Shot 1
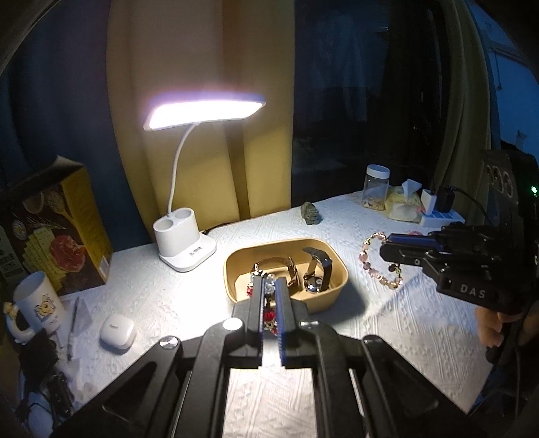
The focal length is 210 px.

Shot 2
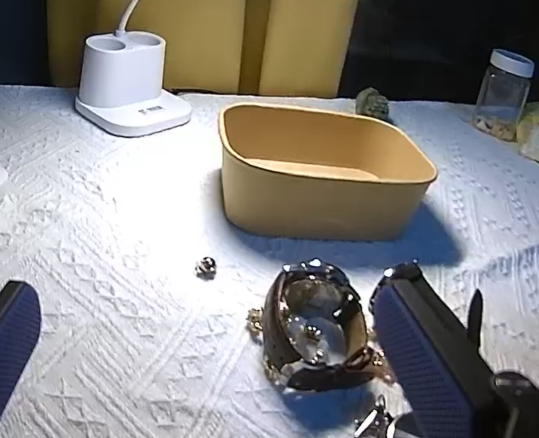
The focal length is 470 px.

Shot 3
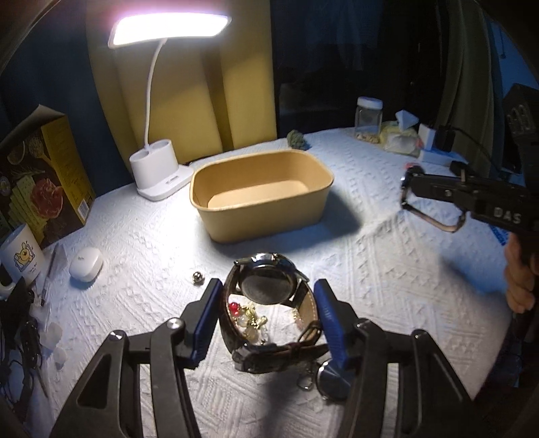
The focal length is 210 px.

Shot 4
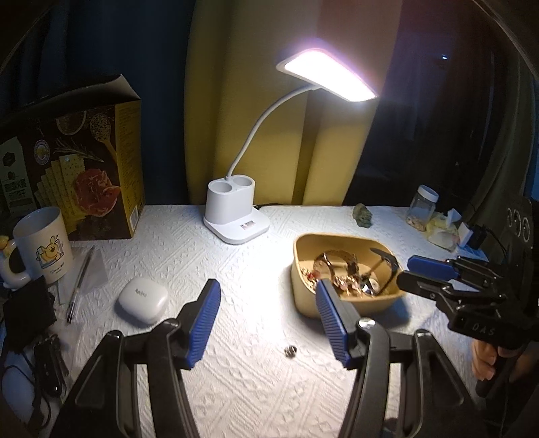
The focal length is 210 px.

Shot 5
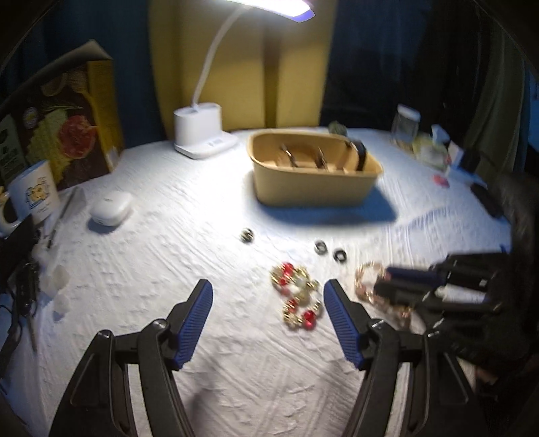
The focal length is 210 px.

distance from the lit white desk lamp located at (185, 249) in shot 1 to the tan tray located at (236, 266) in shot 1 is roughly thirteen centimetres
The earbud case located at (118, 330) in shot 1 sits twenty-one centimetres from the camera.
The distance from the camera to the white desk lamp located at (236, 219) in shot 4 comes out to thirty-six centimetres.
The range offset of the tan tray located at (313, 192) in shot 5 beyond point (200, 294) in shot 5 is twelve centimetres.
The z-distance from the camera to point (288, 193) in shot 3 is thirty centimetres.
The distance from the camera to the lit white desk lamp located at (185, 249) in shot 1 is thirty-eight centimetres.
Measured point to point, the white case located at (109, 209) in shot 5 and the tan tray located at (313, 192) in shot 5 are twenty-four centimetres apart.
